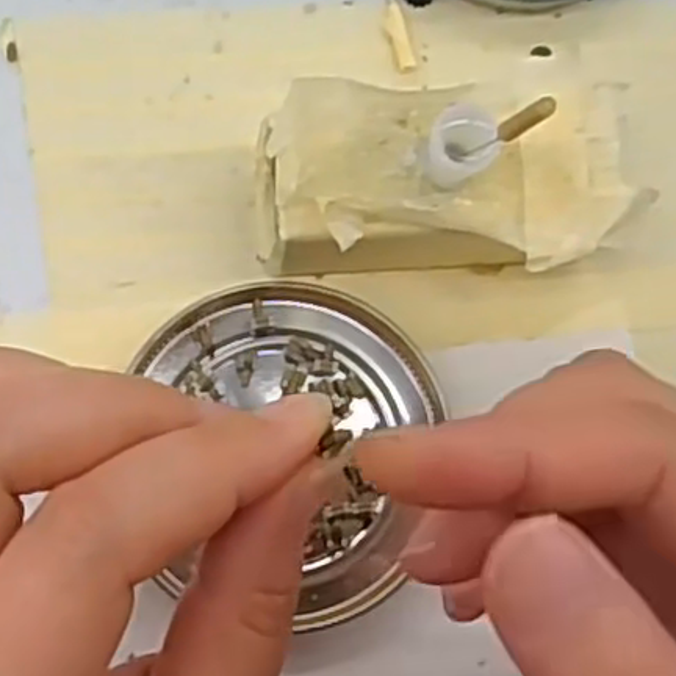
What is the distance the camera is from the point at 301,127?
0.22 meters

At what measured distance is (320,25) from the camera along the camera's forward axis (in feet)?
0.88

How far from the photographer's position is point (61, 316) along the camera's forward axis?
244 millimetres

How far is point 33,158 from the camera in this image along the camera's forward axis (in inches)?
9.93

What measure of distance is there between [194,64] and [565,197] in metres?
0.10

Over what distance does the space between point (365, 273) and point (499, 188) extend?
0.04m

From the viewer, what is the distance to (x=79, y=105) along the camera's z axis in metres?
0.26

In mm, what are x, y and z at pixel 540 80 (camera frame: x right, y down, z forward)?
(46, -58, 236)

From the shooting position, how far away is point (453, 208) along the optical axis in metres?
0.23

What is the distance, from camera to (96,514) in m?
0.14

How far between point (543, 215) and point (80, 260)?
11.1cm

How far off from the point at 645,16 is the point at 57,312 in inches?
6.81

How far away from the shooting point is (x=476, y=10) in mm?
272

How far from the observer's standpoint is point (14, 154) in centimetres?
25.2

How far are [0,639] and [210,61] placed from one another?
0.557 feet

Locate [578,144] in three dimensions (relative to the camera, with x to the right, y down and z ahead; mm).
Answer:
(53, -43, 230)

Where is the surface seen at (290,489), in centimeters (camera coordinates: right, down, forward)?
(-0.8, 2.4, 15.8)
